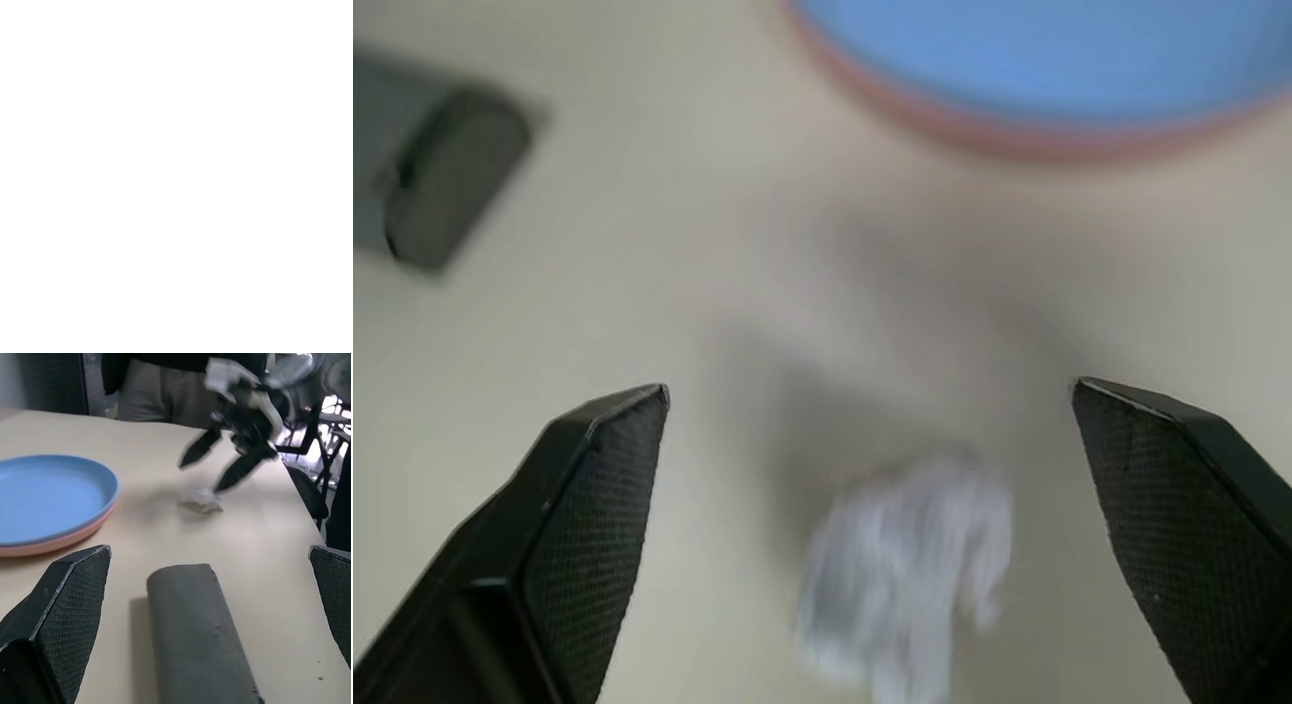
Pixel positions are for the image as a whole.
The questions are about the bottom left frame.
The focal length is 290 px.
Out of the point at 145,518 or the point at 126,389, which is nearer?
the point at 145,518

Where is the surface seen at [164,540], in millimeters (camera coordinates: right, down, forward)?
(-12, 14, 321)

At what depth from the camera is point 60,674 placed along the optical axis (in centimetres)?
6.4

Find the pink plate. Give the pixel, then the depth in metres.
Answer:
(37, 545), 0.262 metres

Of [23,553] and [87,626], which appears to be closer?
[87,626]

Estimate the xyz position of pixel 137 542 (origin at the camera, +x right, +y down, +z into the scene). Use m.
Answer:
(-0.040, 0.016, 0.314)

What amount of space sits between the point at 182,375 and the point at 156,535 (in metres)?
0.67

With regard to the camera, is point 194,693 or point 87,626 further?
point 194,693

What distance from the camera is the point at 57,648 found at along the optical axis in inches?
2.51

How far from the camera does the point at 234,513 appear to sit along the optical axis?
0.38 m

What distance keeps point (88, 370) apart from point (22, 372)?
224mm

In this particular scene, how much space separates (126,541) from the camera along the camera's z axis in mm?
313

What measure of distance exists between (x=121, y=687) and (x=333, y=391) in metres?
0.36

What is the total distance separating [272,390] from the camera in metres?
0.30

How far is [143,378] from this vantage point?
841 millimetres

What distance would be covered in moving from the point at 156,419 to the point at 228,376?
0.60 metres

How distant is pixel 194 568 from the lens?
0.23 meters

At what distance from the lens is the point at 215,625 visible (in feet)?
0.62
